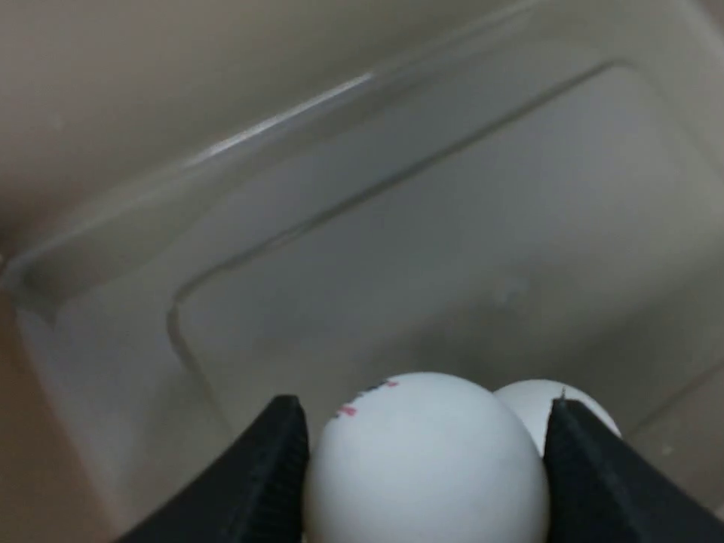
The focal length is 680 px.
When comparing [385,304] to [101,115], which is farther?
[385,304]

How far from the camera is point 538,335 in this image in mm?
197

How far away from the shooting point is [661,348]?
0.200 meters

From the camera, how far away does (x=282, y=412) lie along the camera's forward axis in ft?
0.355

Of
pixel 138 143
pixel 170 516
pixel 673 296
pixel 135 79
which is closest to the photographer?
pixel 170 516

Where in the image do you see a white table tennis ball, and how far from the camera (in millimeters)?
[424, 468], 98 millimeters

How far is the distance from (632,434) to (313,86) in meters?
0.137

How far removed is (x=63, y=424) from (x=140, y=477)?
0.91 inches

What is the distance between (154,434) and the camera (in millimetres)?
177

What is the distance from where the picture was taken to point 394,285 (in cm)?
19.8

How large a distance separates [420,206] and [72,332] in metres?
0.103

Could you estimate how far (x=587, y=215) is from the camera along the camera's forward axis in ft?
0.700

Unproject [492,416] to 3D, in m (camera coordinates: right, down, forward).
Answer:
(0.020, 0.023, 0.105)

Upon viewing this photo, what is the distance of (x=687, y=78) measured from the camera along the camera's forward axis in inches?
9.33

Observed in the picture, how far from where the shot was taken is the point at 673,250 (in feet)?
0.697

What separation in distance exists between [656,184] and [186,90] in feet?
0.489

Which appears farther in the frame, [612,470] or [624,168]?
[624,168]

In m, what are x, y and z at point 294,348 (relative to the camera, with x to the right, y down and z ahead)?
(-0.018, 0.021, 0.188)
